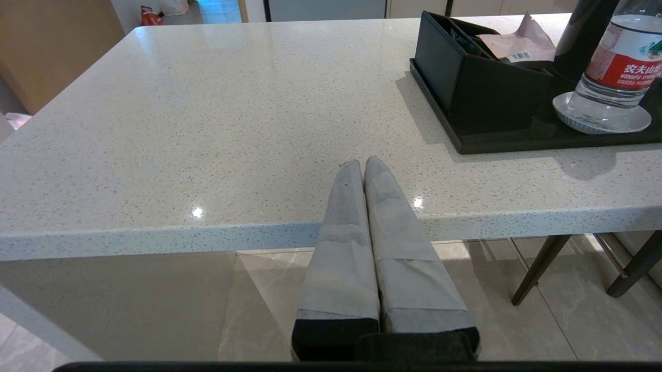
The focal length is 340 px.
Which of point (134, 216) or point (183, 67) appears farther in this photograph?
point (183, 67)

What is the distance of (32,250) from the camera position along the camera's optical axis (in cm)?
31.8

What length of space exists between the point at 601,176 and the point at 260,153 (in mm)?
379

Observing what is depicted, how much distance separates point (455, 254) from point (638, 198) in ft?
3.208

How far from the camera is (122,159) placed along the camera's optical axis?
1.263ft

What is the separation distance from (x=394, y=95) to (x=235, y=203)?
0.290 meters

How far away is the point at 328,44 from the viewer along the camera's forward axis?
0.640m

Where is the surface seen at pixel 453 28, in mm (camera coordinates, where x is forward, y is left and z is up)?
(452, -166, 217)

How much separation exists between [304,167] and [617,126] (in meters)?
0.374

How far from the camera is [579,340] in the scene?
3.432ft

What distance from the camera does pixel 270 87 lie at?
1.683 feet

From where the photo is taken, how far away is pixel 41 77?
1.568 metres

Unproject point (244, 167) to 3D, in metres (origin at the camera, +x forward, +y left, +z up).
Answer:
(0.375, 0.096, 0.024)

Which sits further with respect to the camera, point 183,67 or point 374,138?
point 183,67

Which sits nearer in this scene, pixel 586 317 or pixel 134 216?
pixel 134 216

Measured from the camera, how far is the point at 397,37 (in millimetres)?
664

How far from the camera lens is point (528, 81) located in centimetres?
39.4

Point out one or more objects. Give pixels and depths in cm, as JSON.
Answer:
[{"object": "tray", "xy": [516, 144], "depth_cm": 38.3}]
